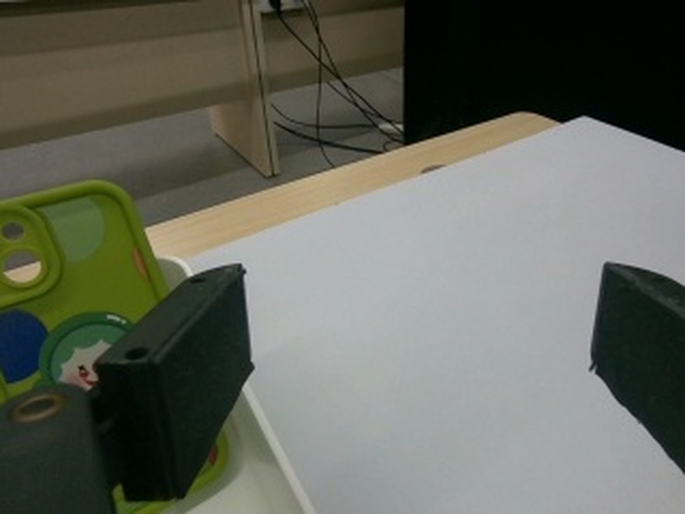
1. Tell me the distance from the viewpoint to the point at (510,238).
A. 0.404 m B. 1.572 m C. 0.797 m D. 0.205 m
A
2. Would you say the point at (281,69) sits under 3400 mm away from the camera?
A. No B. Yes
B
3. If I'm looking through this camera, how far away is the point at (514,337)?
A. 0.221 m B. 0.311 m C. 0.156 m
B
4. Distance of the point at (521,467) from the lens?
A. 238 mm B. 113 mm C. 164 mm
A
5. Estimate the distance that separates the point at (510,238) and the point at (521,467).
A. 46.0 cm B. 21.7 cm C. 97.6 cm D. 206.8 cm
B
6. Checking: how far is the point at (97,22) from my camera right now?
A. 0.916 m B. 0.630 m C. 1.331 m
C
